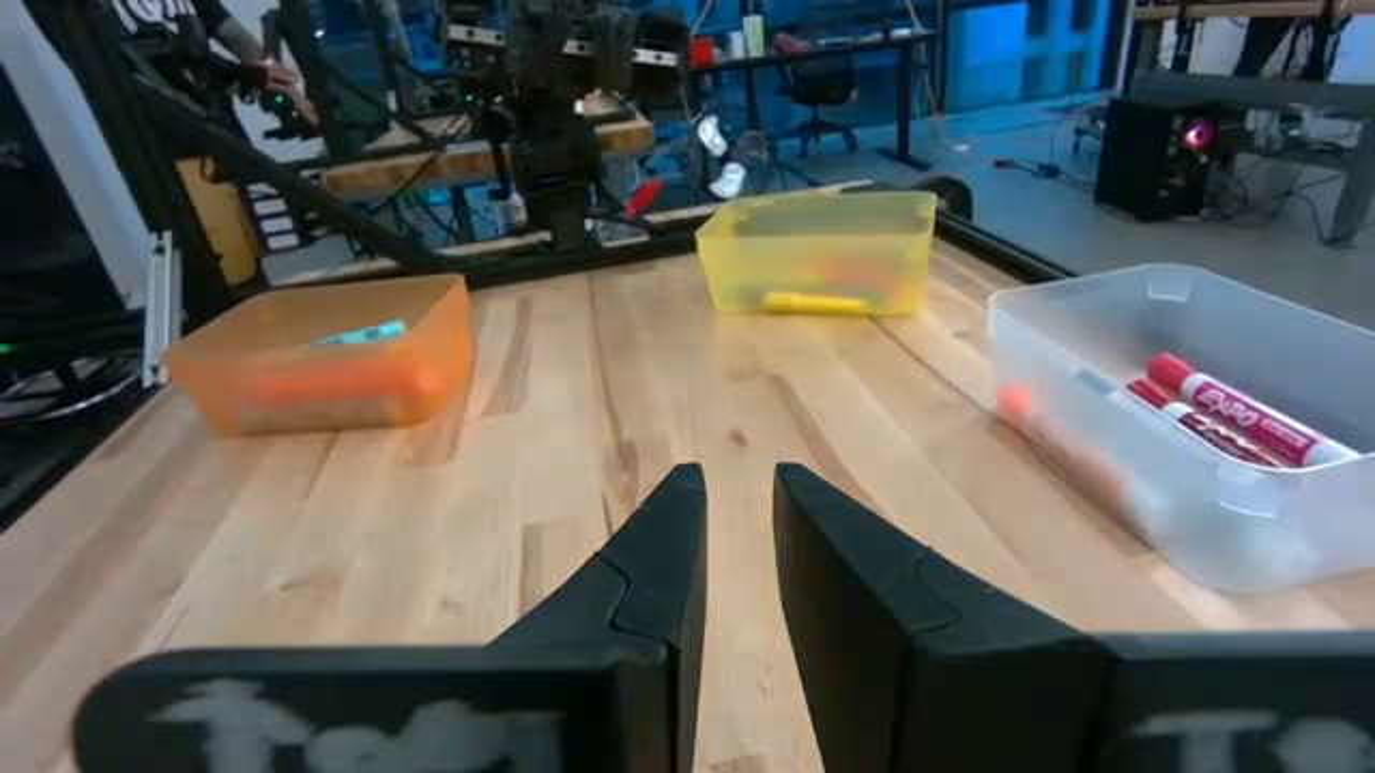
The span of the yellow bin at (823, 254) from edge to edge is 177 millimeters.
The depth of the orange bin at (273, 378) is 468 millimeters.
